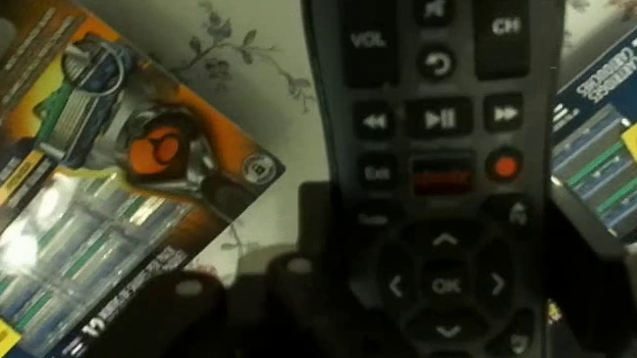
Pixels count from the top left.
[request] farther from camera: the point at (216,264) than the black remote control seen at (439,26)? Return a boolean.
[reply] true
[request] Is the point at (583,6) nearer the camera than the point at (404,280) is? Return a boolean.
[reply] false
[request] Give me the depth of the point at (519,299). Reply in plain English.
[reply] Looks like 0.159 m.
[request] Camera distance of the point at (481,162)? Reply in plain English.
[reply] Its depth is about 0.148 m.
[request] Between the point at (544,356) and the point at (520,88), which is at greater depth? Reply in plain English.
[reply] That's the point at (544,356).
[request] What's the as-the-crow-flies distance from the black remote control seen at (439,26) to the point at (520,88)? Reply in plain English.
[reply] Approximately 0.021 m.
